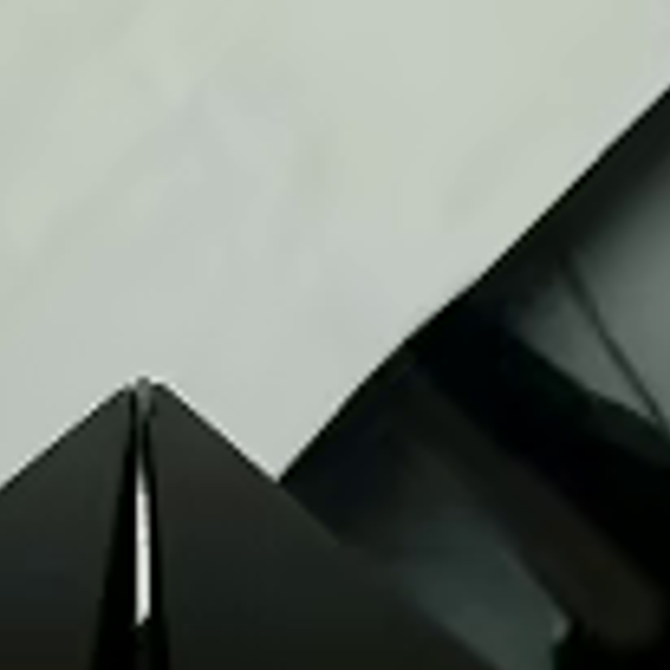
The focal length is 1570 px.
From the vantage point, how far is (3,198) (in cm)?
23.2

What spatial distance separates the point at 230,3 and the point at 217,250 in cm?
4.3

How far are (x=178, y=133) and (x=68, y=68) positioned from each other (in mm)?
28

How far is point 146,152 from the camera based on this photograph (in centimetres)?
25.4

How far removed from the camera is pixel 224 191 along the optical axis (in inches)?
10.69

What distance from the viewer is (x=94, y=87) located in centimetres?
24.1

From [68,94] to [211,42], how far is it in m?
0.033

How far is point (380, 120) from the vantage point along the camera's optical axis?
302 millimetres

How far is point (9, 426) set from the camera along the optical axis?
24.5cm

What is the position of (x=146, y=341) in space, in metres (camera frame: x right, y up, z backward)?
(-0.032, -0.001, -0.265)

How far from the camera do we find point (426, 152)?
0.317 metres

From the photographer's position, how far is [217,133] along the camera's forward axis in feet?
0.873

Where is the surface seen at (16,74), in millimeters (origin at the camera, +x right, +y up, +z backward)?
(-47, 39, -228)

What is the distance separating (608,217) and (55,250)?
0.183m

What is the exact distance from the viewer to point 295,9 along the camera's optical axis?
274 mm

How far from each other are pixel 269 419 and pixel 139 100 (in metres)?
0.074

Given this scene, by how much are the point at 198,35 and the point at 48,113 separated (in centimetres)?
3.4

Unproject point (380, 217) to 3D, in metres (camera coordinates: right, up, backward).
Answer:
(0.009, 0.023, -0.310)
